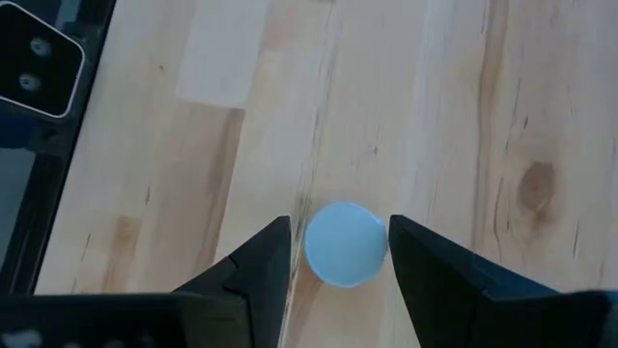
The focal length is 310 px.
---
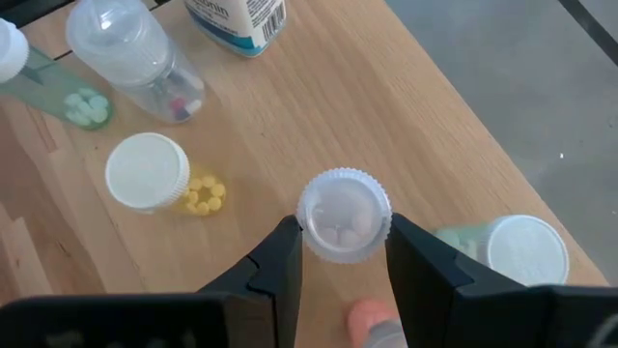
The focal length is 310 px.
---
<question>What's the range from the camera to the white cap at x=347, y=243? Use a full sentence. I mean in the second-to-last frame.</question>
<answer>The white cap at x=347, y=243 appears at a camera distance of 10.0 cm.</answer>
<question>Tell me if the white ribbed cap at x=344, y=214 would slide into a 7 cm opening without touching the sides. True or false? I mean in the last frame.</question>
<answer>True</answer>
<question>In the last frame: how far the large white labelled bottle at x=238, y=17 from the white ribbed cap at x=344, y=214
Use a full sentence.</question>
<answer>The Euclidean distance from the large white labelled bottle at x=238, y=17 to the white ribbed cap at x=344, y=214 measures 11.1 cm.</answer>
